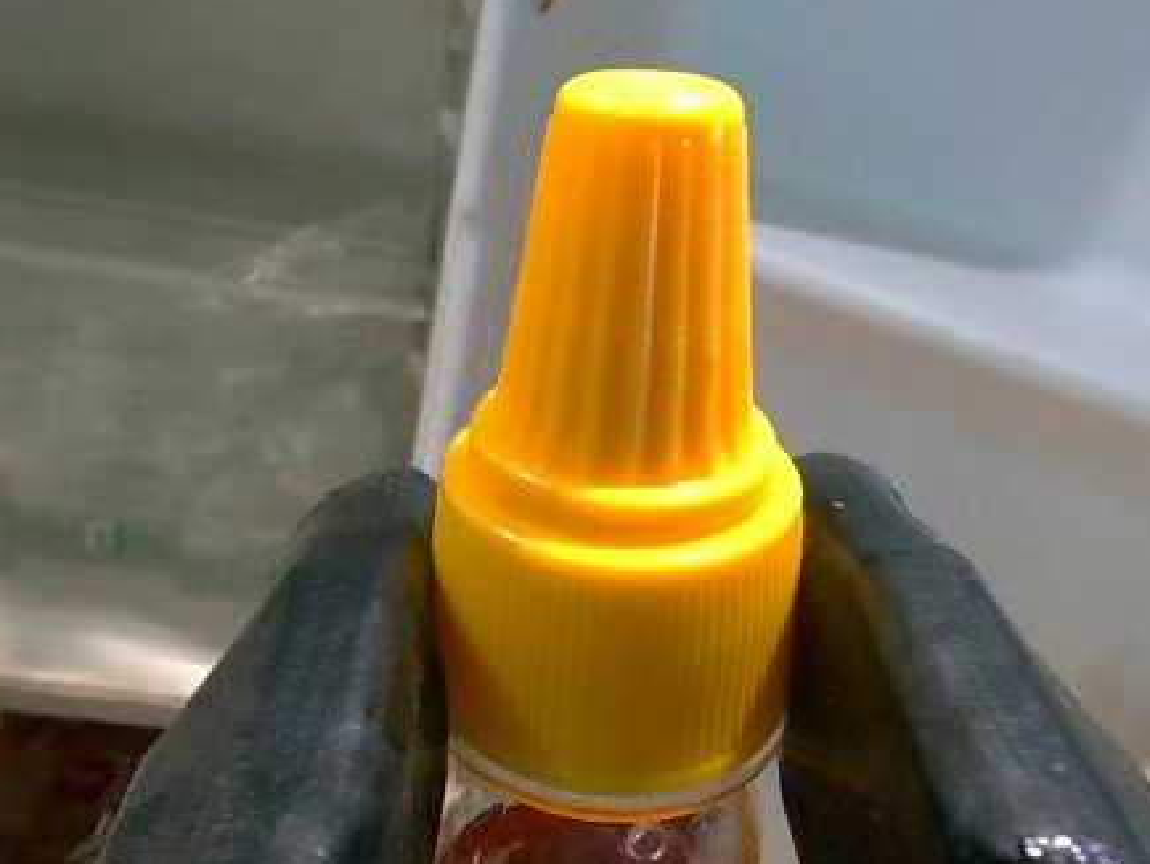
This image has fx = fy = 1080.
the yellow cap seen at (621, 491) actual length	0.052 meters.
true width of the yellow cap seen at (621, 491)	0.023 meters.
